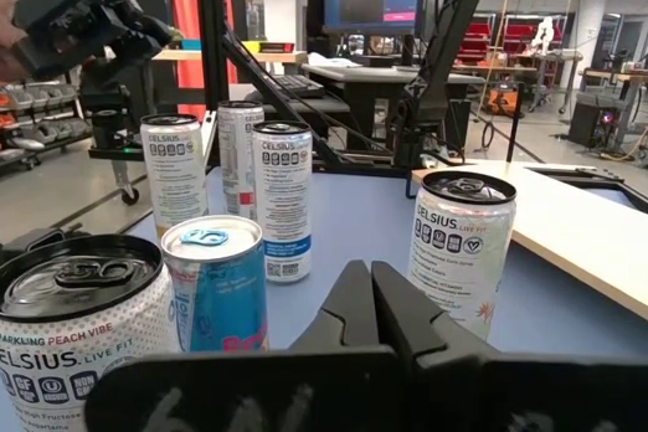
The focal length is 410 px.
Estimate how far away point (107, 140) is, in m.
0.921
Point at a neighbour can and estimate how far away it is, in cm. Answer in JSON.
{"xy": [282, 140], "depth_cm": 35.8}
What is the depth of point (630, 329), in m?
0.359
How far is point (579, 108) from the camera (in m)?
4.025
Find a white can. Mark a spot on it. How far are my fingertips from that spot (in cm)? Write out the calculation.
Where the fingertips would meet: at (373, 277), depth ≈ 10.9 cm
White can: at (171, 129), depth ≈ 39.8 cm
Ahead = object depth − fingertip depth = 39.8 − 10.9 = 28.9 cm
Right of the fingertips ≈ -17.1 cm
Down from the fingertips ≈ -9.6 cm
Distance = √(ahead² + right² + down²) = √(28.9² + (-17.1)² + (-9.6)²) = 34.9 cm
